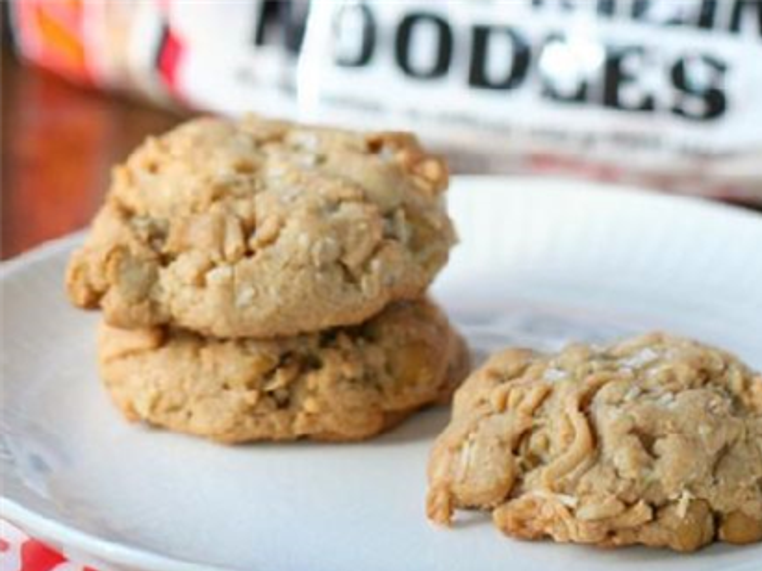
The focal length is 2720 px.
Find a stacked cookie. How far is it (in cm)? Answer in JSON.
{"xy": [271, 282], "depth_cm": 46.6}
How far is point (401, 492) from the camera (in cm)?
47.2
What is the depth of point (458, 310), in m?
0.55
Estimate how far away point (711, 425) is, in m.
0.45
